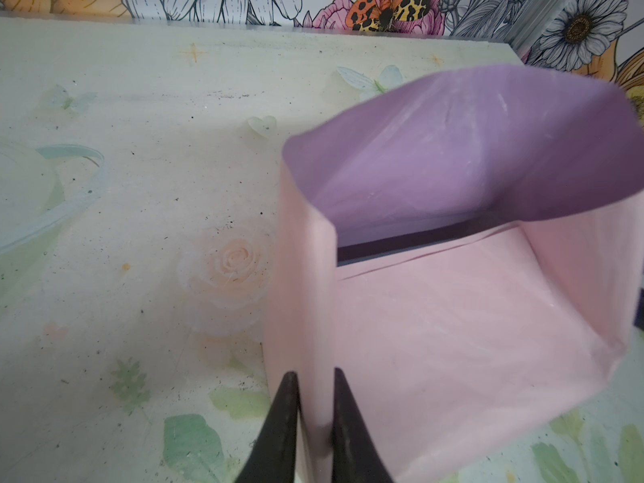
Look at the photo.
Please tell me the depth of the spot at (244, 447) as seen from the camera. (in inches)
7.6 inches
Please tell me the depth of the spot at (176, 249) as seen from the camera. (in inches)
9.3 inches
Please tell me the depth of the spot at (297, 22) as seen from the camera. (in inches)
16.9 inches
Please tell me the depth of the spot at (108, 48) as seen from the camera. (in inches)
12.1 inches
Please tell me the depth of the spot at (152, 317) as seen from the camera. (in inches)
8.3 inches
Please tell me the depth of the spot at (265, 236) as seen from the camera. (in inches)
10.2 inches
